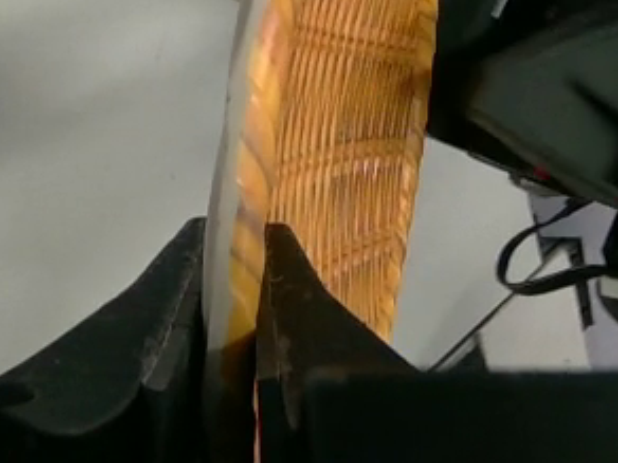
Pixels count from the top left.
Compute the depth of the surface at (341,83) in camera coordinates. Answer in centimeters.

20.2 centimeters

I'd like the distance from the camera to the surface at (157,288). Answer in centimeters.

10.8 centimeters

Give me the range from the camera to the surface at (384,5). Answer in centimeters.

20.8 centimeters

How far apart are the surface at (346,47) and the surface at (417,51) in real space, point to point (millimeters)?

43 millimeters

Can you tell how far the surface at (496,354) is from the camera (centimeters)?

73.5 centimeters

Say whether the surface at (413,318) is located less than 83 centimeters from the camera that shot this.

yes

